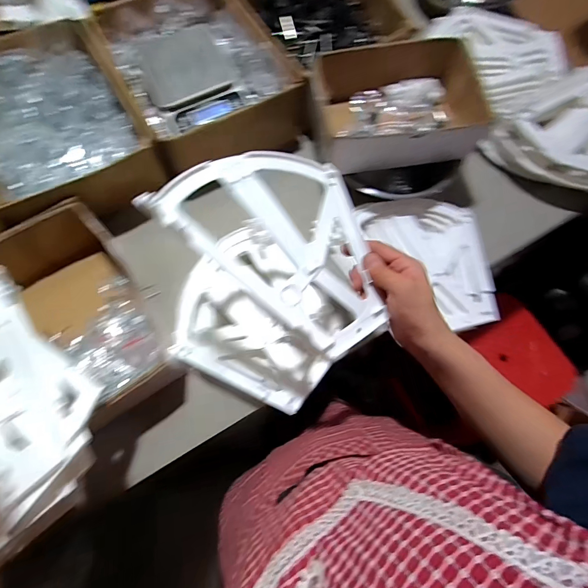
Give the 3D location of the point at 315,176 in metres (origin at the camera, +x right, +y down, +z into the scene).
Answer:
(0.026, -0.142, 0.415)

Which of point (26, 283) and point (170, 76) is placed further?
point (170, 76)

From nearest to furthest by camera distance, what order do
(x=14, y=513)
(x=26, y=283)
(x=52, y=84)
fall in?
(x=14, y=513)
(x=26, y=283)
(x=52, y=84)

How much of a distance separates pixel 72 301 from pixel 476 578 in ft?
1.986

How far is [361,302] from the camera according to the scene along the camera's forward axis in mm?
404

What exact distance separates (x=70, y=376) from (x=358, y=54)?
609 mm

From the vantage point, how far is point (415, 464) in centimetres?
27.8

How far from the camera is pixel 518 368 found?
3.068 ft

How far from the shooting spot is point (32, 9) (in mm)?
687

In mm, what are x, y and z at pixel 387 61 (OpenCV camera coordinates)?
(156, -388, 578)

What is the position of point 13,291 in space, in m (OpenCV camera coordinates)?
(-0.339, -0.004, 0.420)

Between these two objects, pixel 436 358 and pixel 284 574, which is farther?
pixel 436 358

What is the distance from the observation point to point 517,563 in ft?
0.597

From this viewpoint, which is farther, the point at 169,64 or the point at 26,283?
the point at 169,64

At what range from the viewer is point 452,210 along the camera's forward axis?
1.961 ft

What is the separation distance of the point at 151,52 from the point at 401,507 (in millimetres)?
763

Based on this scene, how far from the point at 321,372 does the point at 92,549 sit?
1.268 meters

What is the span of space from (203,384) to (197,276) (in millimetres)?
170

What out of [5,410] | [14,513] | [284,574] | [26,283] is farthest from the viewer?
[26,283]

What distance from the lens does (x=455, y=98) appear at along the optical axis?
0.589 m

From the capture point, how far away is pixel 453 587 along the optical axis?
18.3cm

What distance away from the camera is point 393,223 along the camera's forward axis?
0.605m

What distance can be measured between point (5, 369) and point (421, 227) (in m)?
0.625
